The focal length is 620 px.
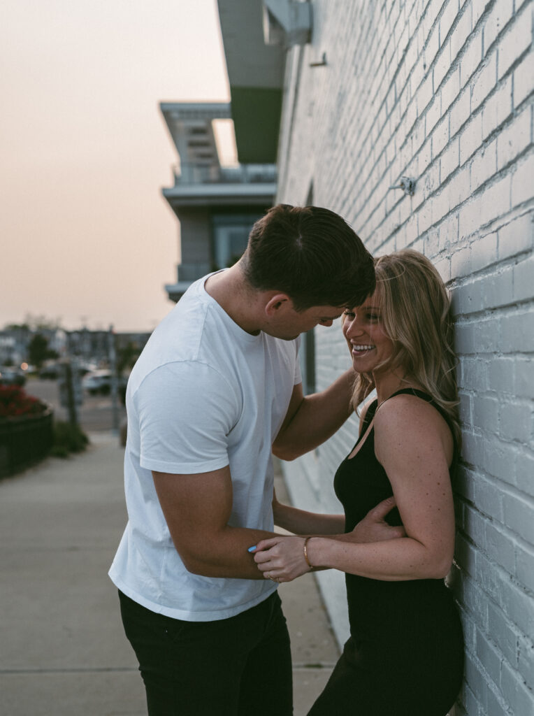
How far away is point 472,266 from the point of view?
161 cm

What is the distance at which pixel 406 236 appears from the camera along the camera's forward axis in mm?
2348

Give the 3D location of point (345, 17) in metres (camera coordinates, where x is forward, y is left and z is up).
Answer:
(3.63, -0.46, 1.99)

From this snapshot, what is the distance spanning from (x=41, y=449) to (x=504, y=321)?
11.5 m

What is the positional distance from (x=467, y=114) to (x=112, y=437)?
16154mm

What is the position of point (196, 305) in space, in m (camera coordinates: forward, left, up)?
(1.91, 0.22, 0.16)

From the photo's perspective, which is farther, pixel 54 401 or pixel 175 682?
pixel 54 401

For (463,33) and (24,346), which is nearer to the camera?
(463,33)

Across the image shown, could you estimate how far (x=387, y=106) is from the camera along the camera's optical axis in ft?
8.34

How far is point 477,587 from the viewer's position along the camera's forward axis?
164 cm

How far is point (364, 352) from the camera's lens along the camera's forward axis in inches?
80.7

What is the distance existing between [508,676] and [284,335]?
1064mm

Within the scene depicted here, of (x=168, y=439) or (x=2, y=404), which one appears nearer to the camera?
(x=168, y=439)

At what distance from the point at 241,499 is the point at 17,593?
3.76 meters

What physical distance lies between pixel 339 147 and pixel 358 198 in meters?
0.81

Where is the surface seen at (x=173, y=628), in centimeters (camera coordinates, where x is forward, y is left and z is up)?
(193, 29, -84)

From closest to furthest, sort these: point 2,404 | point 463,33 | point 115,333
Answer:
1. point 463,33
2. point 2,404
3. point 115,333

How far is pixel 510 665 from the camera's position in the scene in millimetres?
1397

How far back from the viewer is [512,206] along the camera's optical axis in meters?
1.31

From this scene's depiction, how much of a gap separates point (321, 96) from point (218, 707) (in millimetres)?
4383

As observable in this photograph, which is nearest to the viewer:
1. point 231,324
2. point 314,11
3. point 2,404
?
point 231,324

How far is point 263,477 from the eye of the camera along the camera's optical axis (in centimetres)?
207

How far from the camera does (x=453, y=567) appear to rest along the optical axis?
187cm
